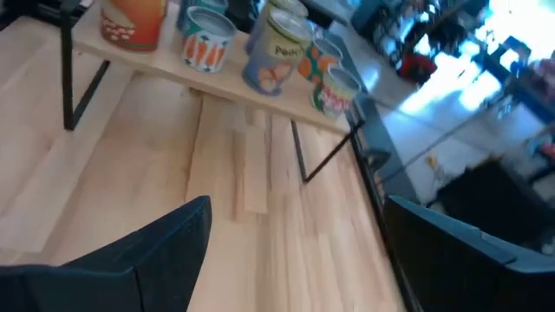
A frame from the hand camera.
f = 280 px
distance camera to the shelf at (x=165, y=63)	35.6 cm.
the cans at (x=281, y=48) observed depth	36.6 cm.
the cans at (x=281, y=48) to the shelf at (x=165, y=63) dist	15.0 cm.
